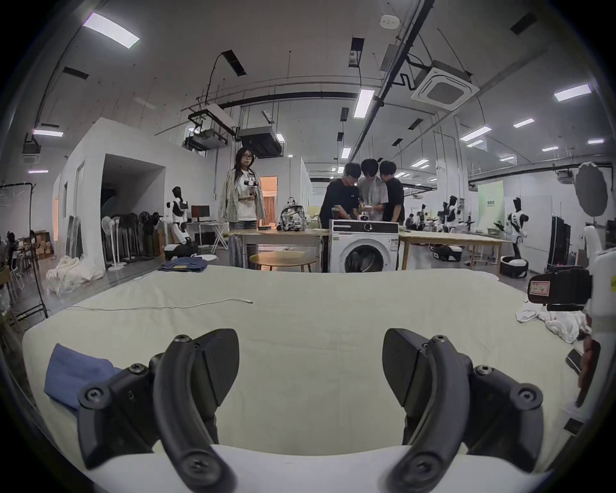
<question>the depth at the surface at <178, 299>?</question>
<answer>0.53m</answer>
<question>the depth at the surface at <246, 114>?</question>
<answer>5.27m</answer>
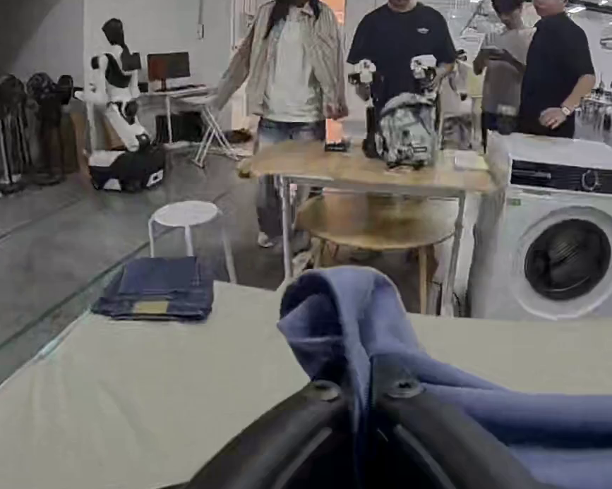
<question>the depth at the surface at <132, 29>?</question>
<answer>4.44m</answer>
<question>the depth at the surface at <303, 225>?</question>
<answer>1.78m</answer>
